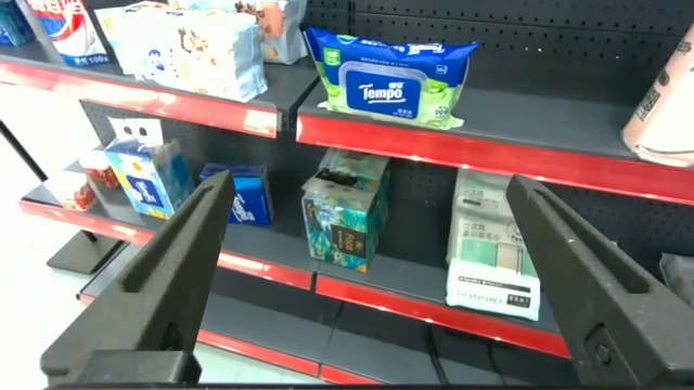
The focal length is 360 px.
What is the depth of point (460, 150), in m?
0.467
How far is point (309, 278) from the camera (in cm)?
76.9
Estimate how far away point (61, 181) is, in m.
0.863
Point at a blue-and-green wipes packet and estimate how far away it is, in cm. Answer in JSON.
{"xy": [392, 75], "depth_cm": 42.6}
